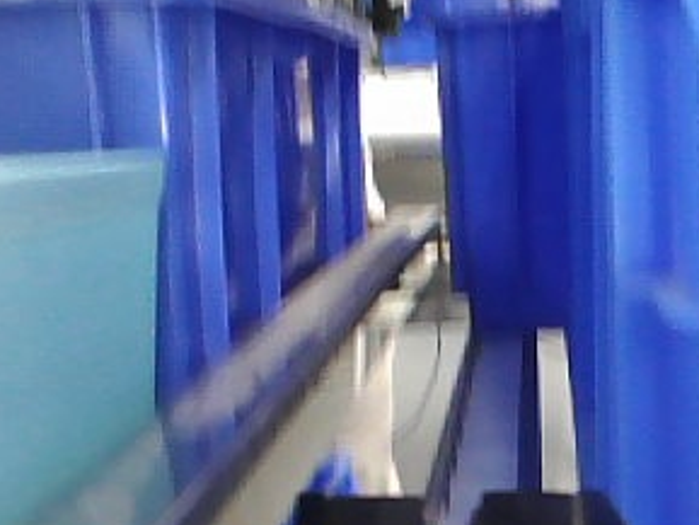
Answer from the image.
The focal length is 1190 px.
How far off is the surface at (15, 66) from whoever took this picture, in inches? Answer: I'd estimate 18 in.
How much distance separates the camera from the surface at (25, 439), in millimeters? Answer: I'd say 350 mm.
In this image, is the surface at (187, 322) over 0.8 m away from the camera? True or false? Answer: False.
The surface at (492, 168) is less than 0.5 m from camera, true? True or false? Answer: False.
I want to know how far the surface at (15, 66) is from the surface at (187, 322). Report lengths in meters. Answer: Looks like 0.12 m.
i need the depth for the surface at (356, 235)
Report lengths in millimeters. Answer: It's about 761 mm away.
